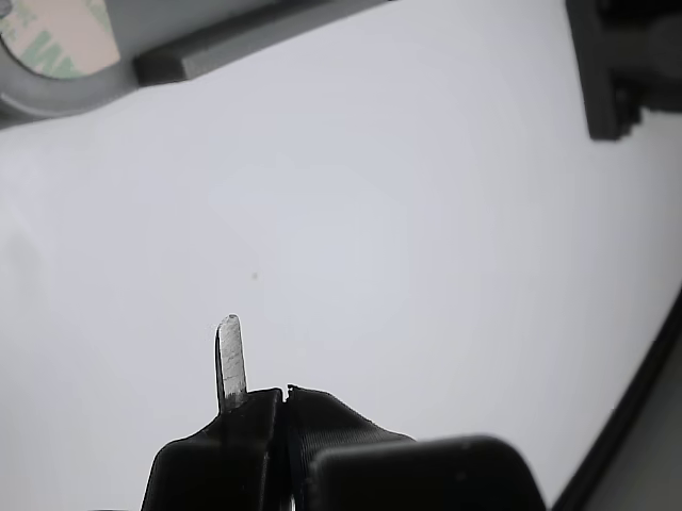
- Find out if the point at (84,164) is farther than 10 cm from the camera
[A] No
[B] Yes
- B
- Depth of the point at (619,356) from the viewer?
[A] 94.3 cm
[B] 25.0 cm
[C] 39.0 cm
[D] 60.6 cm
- D
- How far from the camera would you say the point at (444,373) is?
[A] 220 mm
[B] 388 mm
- B
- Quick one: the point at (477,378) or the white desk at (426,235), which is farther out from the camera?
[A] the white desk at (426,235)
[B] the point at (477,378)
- B
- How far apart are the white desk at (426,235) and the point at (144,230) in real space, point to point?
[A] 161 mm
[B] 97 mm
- A
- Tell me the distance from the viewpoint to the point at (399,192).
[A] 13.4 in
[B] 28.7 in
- A
